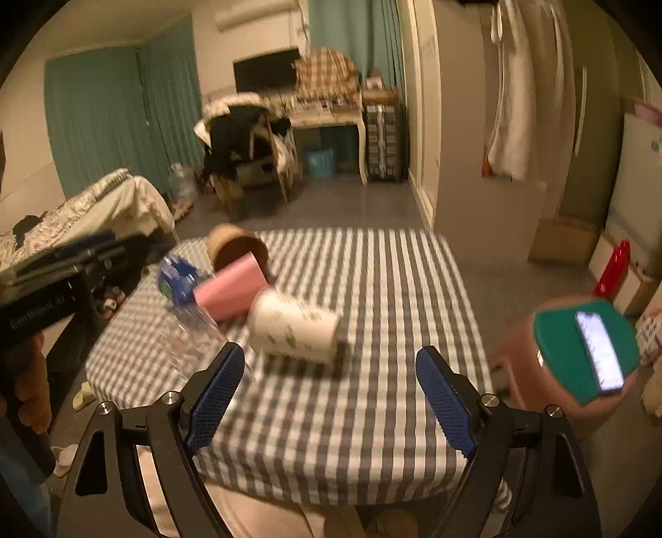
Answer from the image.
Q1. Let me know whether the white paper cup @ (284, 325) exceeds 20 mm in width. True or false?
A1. true

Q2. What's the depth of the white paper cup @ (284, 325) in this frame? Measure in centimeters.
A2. 23.3 cm

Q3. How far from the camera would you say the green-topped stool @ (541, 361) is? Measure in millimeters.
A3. 265 mm

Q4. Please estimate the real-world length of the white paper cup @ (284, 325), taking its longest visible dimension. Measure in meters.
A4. 0.087 m

